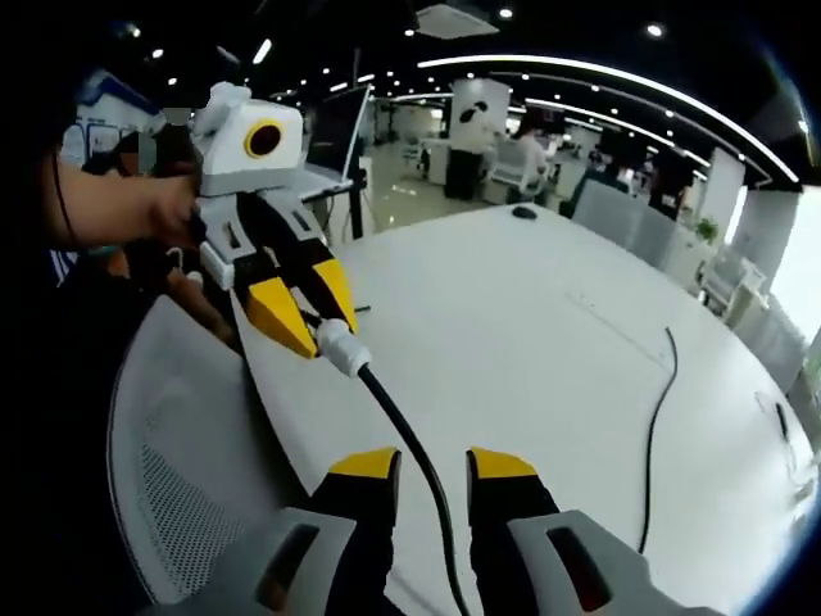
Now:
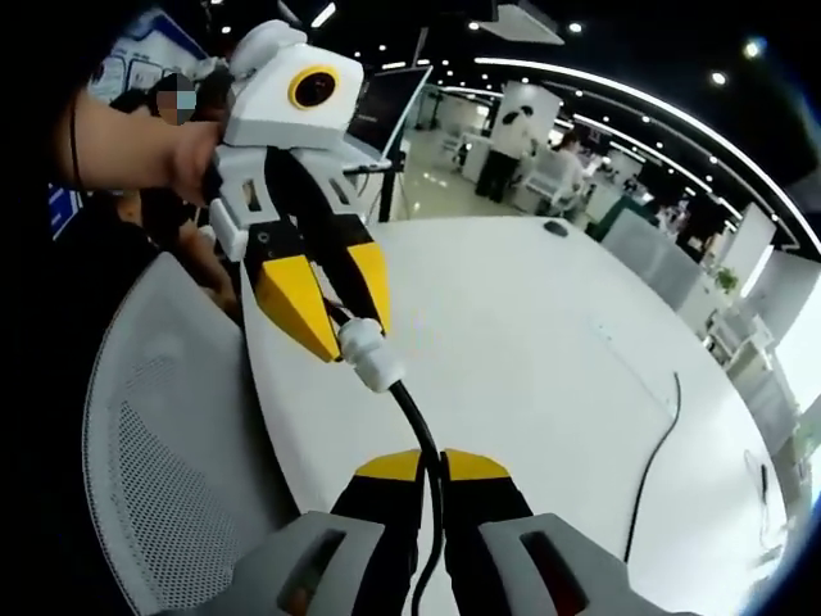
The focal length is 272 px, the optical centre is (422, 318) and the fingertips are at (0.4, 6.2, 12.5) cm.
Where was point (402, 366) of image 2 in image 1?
[366, 352]
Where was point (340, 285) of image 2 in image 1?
[312, 297]
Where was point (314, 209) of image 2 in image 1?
[283, 239]
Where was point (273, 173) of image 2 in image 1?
[245, 214]
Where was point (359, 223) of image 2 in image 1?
[321, 245]
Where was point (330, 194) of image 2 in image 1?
[293, 224]
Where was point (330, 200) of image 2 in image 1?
[294, 229]
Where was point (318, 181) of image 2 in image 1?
[282, 214]
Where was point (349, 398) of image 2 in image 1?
[345, 394]
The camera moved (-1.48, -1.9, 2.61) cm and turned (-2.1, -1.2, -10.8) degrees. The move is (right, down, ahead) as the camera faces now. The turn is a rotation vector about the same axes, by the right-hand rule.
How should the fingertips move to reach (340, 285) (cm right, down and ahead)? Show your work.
In image 1: (312, 297)
Lens distortion: too large to triangulate
Depth by eye ≈ 13.4 cm
Right of the camera ≈ -4.2 cm
Down from the camera ≈ -1.7 cm
Offset = (right, down, depth) − fingertips = (-4.2, -1.7, 13.4) − (0.4, 6.2, 12.5) = (-4.6, -7.9, 0.9) cm
Between the fingers? no
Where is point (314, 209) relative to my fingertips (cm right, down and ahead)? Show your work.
In image 1: (283, 239)
Lens distortion: too large to triangulate
Depth by eye ≈ 13.6 cm
Right of the camera ≈ -6.1 cm
Down from the camera ≈ -6.1 cm
Offset = (right, down, depth) − fingertips = (-6.1, -6.1, 13.6) − (0.4, 6.2, 12.5) = (-6.5, -12.3, 1.1) cm
Between the fingers? no
